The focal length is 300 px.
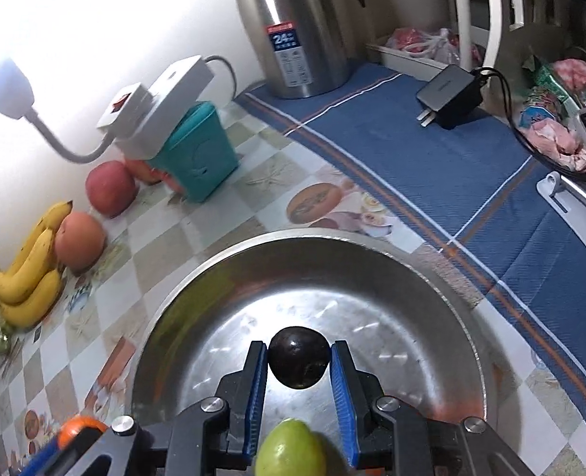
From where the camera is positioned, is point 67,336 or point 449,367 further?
point 67,336

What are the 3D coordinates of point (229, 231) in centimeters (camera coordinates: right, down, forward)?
(-5.8, -0.7, 26.6)

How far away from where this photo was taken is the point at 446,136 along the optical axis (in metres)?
0.265

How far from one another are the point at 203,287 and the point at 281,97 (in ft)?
1.039

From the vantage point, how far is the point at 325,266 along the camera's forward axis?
0.653ft

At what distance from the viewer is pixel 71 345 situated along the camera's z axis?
9.75 inches

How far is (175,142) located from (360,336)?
223mm

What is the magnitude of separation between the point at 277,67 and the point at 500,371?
1.353 feet

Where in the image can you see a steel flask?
(296, 17)

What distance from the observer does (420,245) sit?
0.670 feet

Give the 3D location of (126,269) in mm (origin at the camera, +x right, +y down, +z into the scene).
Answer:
(-182, 30, 282)

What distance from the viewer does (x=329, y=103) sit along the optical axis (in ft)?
1.166

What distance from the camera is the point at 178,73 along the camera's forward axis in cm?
23.5

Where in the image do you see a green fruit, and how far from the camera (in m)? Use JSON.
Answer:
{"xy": [290, 464], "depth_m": 0.115}

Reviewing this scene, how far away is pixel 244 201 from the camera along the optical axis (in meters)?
0.285

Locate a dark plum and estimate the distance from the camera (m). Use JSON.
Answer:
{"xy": [299, 363], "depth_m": 0.110}

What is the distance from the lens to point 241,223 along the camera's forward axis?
26.8cm

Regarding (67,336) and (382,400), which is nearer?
(382,400)

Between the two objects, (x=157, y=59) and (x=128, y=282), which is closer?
(x=128, y=282)
